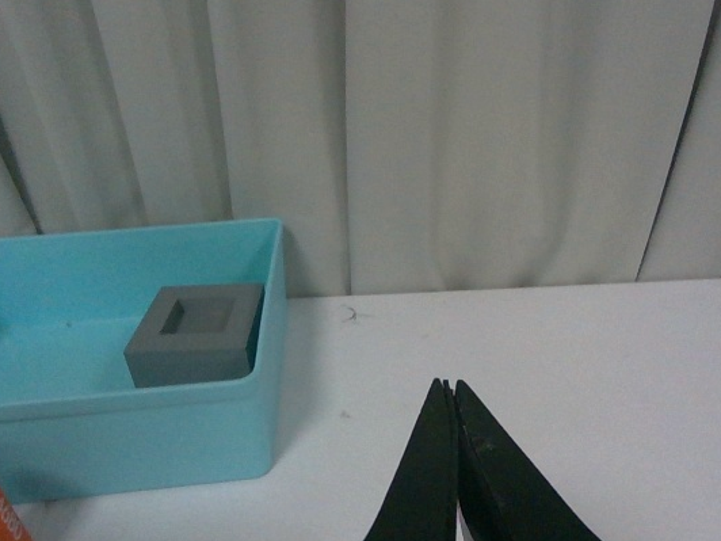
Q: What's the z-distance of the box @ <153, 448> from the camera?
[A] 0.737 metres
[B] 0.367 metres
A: B
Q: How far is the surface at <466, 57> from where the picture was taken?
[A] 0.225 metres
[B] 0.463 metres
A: B
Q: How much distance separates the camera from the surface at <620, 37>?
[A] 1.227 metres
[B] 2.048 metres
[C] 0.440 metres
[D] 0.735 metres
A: C
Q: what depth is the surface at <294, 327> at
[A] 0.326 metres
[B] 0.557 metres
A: B
